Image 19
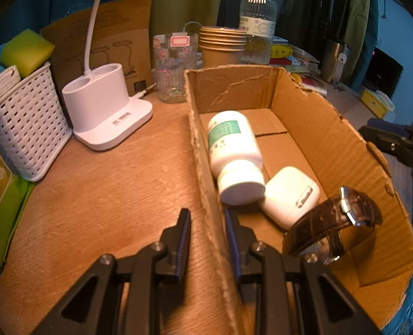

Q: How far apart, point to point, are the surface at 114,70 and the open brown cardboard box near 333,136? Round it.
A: Approximately 0.26 m
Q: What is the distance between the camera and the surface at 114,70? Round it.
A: Approximately 0.17 m
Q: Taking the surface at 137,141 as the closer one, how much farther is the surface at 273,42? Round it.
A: Approximately 0.14 m
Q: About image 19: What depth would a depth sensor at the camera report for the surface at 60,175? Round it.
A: Approximately 0.14 m
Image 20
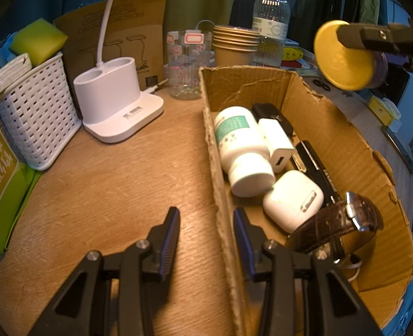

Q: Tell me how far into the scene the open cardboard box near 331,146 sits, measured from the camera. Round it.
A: Approximately 0.14 m
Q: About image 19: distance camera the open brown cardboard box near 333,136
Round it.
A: Approximately 0.13 m
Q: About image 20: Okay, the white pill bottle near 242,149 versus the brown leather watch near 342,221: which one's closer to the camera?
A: The brown leather watch
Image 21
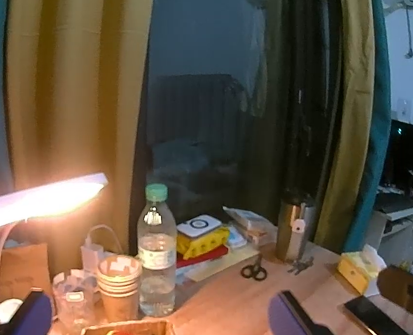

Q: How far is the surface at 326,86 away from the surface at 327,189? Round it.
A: Approximately 0.47 m
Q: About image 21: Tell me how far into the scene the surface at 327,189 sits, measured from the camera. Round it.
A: Approximately 1.27 m
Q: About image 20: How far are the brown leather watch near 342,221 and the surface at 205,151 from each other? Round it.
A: Approximately 0.14 m
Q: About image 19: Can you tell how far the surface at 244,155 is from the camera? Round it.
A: Approximately 0.12 m
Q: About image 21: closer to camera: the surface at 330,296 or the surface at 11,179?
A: The surface at 11,179
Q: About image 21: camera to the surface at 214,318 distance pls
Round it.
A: Approximately 0.48 m
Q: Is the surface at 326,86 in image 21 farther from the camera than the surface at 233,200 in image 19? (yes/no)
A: Yes
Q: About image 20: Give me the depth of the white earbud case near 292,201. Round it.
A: Approximately 0.11 m
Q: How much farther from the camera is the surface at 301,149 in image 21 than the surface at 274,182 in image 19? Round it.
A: 1.15 m
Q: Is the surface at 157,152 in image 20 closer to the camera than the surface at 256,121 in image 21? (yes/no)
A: Yes
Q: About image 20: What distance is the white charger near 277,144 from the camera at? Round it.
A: Approximately 0.13 m
